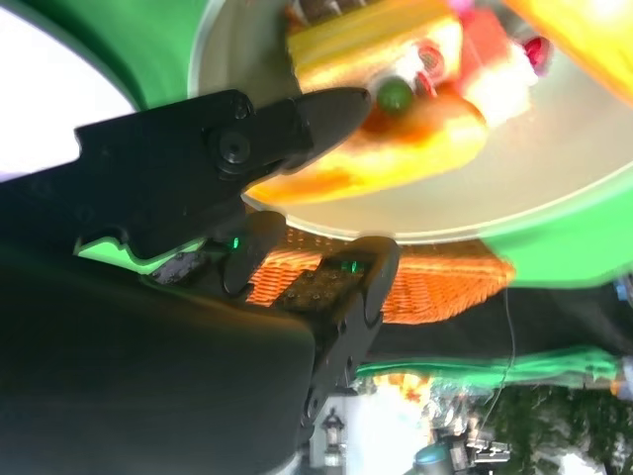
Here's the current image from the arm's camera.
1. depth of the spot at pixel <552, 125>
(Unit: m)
about 0.207 m
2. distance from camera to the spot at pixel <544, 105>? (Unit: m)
about 0.208 m
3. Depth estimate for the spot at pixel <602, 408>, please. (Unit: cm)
about 373.4 cm
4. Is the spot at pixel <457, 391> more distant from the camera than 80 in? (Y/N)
N
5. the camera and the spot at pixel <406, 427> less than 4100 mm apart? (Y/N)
Y
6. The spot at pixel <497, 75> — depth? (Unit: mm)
about 158 mm
